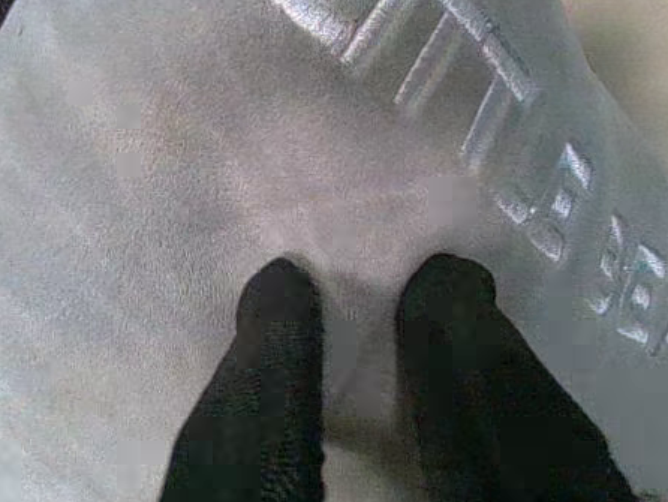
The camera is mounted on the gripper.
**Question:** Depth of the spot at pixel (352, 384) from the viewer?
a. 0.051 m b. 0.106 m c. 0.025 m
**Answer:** b

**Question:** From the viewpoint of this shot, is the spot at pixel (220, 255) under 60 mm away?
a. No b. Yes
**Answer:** a

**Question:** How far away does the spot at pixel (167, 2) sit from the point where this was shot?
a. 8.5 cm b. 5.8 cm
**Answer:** a

